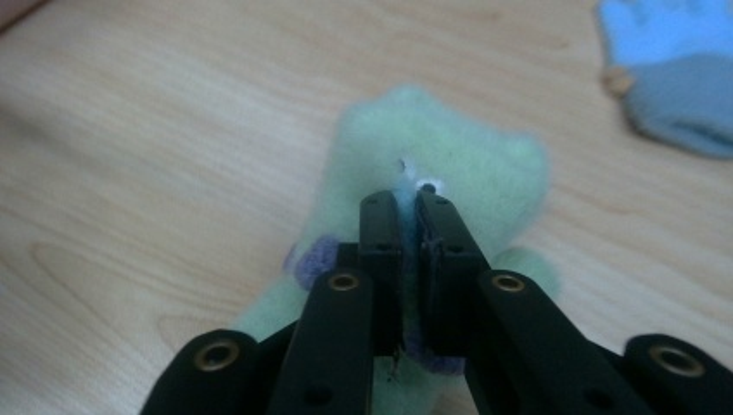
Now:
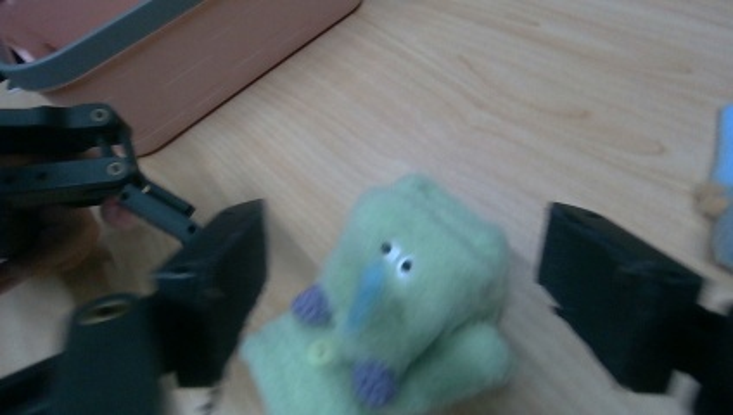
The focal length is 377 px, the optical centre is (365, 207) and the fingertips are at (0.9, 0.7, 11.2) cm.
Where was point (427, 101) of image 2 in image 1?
[332, 8]
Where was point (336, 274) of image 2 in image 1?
[346, 213]
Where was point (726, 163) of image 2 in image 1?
[621, 47]
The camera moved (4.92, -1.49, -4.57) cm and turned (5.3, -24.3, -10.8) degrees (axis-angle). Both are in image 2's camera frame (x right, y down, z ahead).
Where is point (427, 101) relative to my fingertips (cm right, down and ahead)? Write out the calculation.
Match in image 1: (332, 8)
Lens distortion: small
Corrected for the turn = (332, 8) rotated by (-5.3, 24.3, 10.8) degrees = (531, 51)
Disparity in x = 531 - 427 = 104 px
Pixels from centre = 531 - 365 = 166 px
Depth = (focal length * move right - pixels from centre * move ahead) / disparity = (377 * 4.92 - 166 * (-4.57)) / 104 = (1854.84 - (-758.62)) / 104 = 2613.46 / 104 = 25.1 cm
Right of the camera = (x - centre x) * depth / focal length = (427 - 365) * 25.1 / 377 = 4.1 cm
Down from the camera = (y - centre y) * depth / focal length = (101 - 207) * 25.1 / 377 = -7.1 cm
Offset = (right, down, depth) - fingertips = (4.1, -7.1, 25.1) - (0.9, 0.7, 11.2) = (3.2, -7.8, 13.9) cm
Between the fingers? no
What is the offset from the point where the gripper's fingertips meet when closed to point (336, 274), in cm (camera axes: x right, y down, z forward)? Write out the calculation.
Match in image 1: (346, 213)
Lens distortion: small
Corrected for the turn = (346, 213) rotated by (-5.3, 24.3, 10.8) degrees = (508, 262)
Disparity in x = 508 - 336 = 172 px
Pixels from centre = 508 - 365 = 143 px
Depth = (focal length * move right - pixels from centre * move ahead) / disparity = (377 * 4.92 - 143 * (-4.57)) / 172 = (1854.84 - (-653.51)) / 172 = 2508.35 / 172 = 14.6 cm
Right of the camera = (x - centre x) * depth / focal length = (336 - 365) * 14.6 / 377 = -1.1 cm
Down from the camera = (y - centre y) * depth / focal length = (274 - 207) * 14.6 / 377 = 2.6 cm
Offset = (right, down, depth) - fingertips = (-1.1, 2.6, 14.6) - (0.9, 0.7, 11.2) = (-2.0, 1.9, 3.4) cm
Between the fingers? no
